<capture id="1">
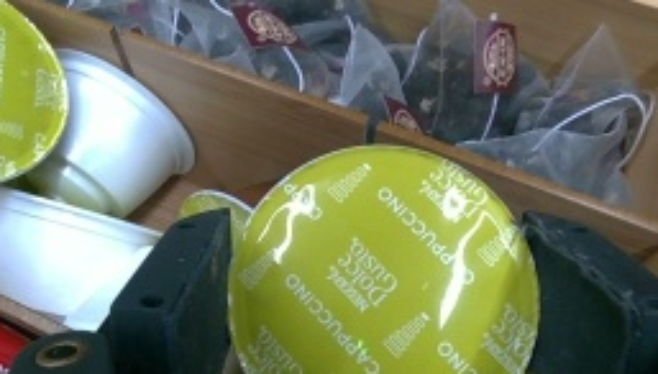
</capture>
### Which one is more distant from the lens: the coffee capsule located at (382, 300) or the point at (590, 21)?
the point at (590, 21)

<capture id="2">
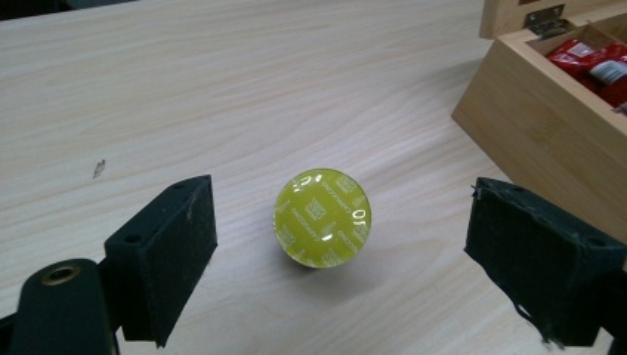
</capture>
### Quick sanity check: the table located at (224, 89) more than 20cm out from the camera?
yes

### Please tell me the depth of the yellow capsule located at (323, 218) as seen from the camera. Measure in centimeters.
16.9cm

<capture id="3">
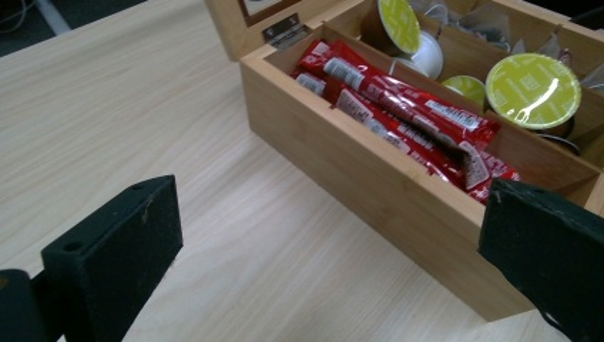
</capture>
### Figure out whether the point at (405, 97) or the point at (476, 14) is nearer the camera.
the point at (405, 97)

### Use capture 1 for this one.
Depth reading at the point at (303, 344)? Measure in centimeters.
8.1cm

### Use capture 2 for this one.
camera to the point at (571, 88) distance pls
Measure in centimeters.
18.5cm

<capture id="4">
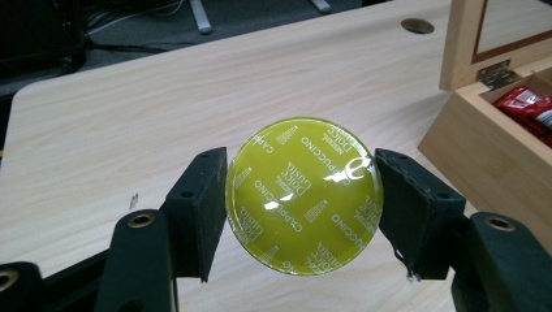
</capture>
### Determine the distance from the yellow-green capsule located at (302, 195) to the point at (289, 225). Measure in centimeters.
0.9cm

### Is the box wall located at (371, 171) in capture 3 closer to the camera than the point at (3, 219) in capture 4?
yes

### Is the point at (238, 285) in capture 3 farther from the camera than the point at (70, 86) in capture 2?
no

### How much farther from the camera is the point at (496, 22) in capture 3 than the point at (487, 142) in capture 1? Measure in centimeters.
11.4cm

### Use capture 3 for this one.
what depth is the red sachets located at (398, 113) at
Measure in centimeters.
19.2cm

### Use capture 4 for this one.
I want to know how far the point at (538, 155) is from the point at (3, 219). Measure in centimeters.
41.1cm

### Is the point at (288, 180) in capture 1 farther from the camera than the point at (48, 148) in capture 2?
no

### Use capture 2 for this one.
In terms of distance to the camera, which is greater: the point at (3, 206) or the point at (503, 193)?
the point at (3, 206)

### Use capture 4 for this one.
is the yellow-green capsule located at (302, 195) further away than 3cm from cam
yes

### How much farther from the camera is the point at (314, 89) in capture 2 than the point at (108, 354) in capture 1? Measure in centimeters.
21.7cm

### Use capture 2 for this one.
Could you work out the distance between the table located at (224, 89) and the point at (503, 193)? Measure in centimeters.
24.3cm

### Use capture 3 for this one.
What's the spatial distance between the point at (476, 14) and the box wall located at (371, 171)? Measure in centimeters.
20.9cm

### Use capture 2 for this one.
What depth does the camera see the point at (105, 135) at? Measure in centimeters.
24.0cm

